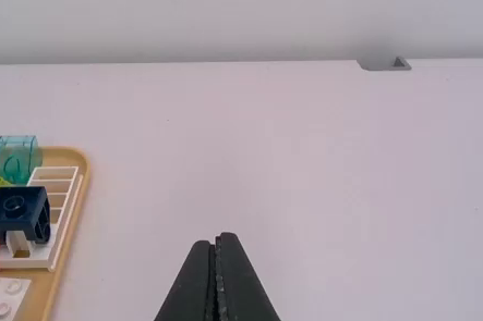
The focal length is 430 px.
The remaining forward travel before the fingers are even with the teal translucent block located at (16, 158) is 241 mm.
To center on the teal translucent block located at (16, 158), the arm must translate left.
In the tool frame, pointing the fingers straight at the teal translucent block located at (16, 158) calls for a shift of 172 mm left and 131 mm down.
